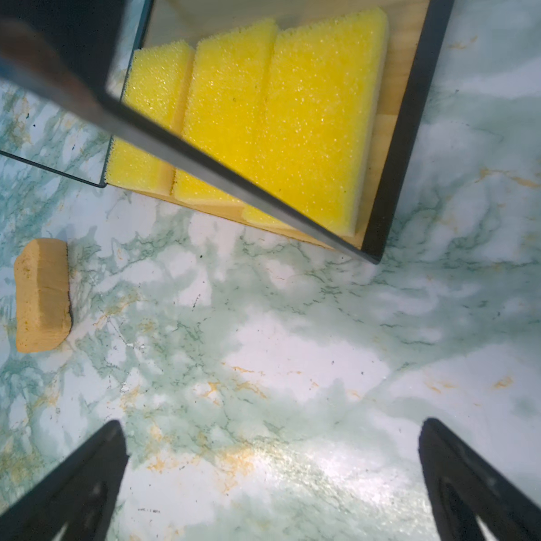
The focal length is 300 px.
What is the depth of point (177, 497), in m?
0.232
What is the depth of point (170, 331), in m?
0.256
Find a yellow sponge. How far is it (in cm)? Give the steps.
Pixel: (329, 55)
Edge pixels: (265, 104), (372, 123)
Span in pixels = sqrt((372 - 265)^2 + (123 - 104)^2) = 109 px
True span: about 6.7 cm
Distance = focal length * true span / span in pixels = 300 * 6.7 / 109 = 18.4 cm
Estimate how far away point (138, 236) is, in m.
0.294
